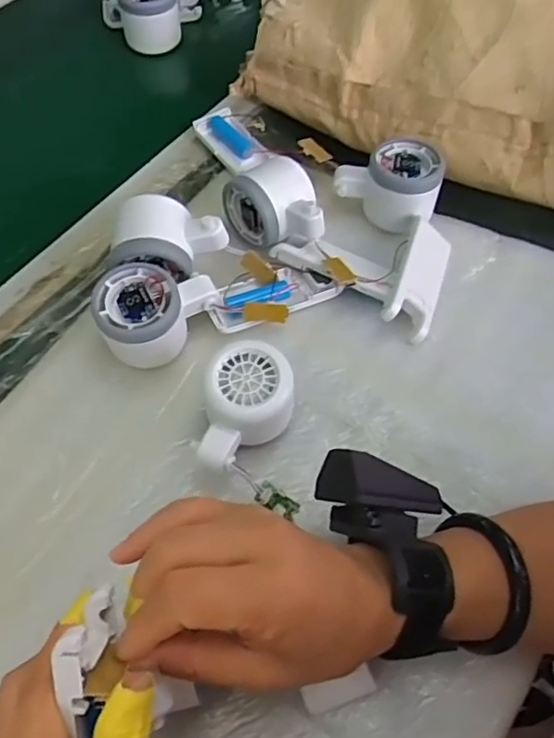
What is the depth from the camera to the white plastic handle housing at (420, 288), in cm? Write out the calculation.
Edge pixels: (445, 239), (411, 342)
True size across the view: about 8.2 cm
Apparent size = sqrt((445 - 411)^2 + (342 - 239)^2) = 108 px
Focal length: about 600 px
Depth = focal length * true size / apparent size = 600 * 8.2 / 108 = 45.6 cm
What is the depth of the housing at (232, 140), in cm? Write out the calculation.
Edge pixels: (205, 114), (255, 167)
True size across the view: about 6.5 cm
Apparent size = sqrt((255 - 205)^2 + (167 - 114)^2) = 73 px
Depth = focal length * true size / apparent size = 600 * 6.5 / 73 = 53.4 cm
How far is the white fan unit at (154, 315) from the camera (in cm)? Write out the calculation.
Edge pixels: (91, 300), (217, 300)
True size across the view: about 8.8 cm
Apparent size = 217 - 91 = 126 px
Depth = focal length * true size / apparent size = 600 * 8.8 / 126 = 41.9 cm
